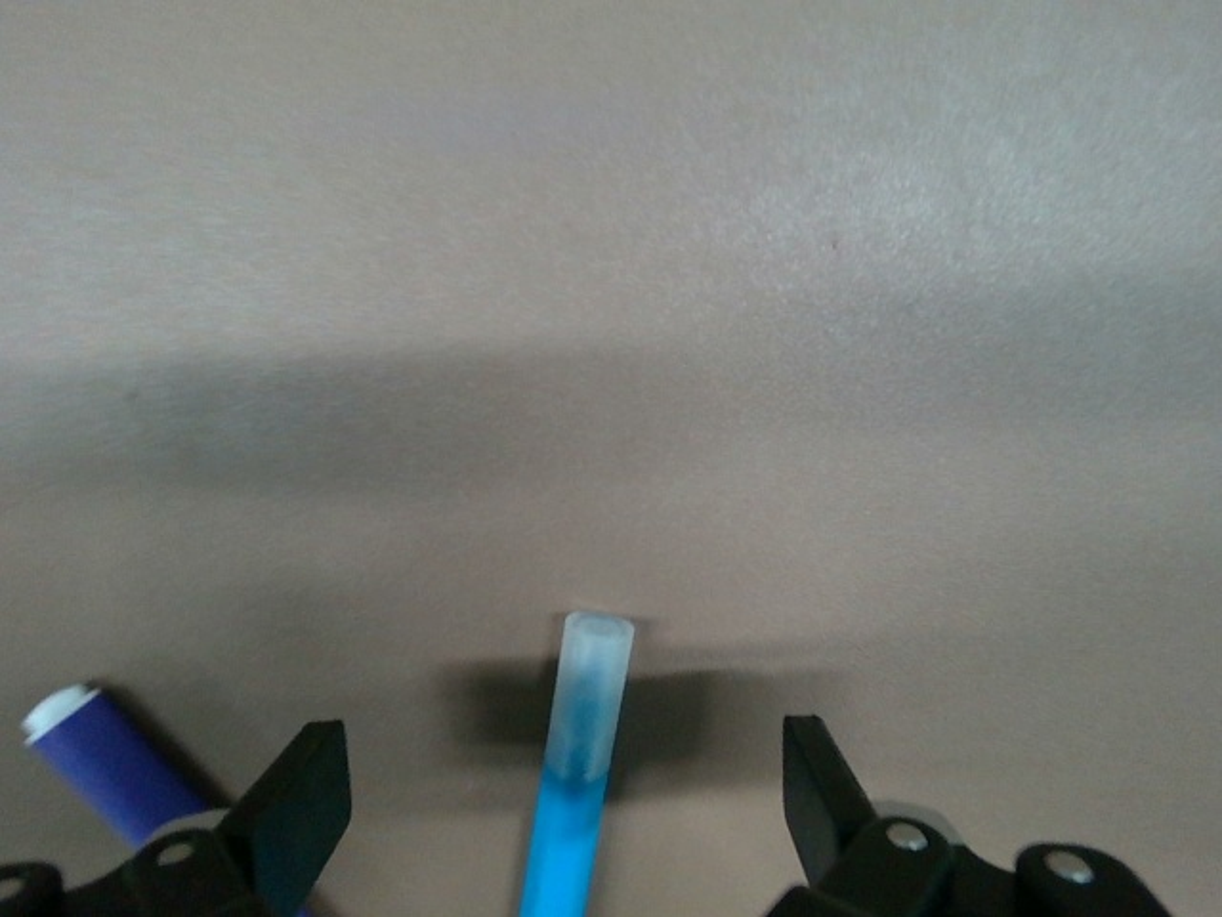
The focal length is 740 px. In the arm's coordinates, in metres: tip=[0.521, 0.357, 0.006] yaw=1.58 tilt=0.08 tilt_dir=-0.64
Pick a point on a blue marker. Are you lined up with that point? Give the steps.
Blue marker: pixel (596, 648)
Going straight down, the gripper lands at: (567, 727)
Gap right in the image ≈ 0.007 m
Gap up in the image ≈ 0.018 m
Image right, in the arm's axes = (cos(yaw), sin(yaw)) = (cos(1.58), sin(1.58)) = (-0.009, 1.000)
Image up, in the arm's axes = (-sin(yaw), cos(yaw)) = (-1.000, -0.009)
Move = gap right × image right + gap up × image up = 0.007 × (-0.009, 1.000) + 0.018 × (-1.000, -0.009) = (-0.018, 0.007) m
New position = tip + move = (0.521, 0.357) + (-0.018, 0.007) = (0.503, 0.364) m
Length of the move = √((-0.018)² + 0.007²) = 0.019 m
Lined up (within 0.02 m)? 0.019 < 0.02, so yes
